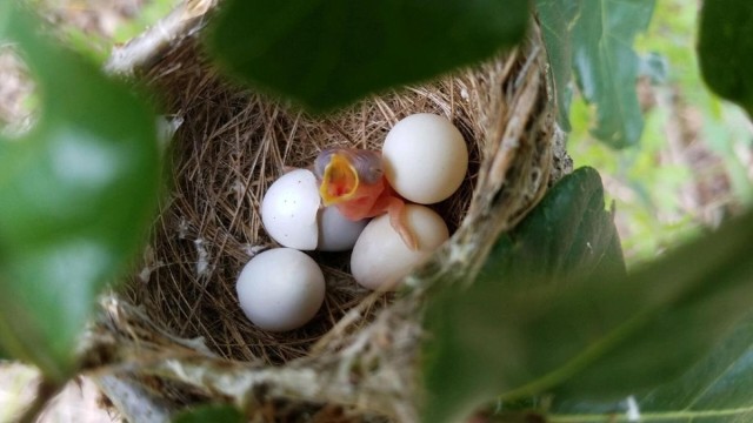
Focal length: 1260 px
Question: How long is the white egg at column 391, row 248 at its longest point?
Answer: around 0.7 in

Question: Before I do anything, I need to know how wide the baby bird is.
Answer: About 0.4 in across.

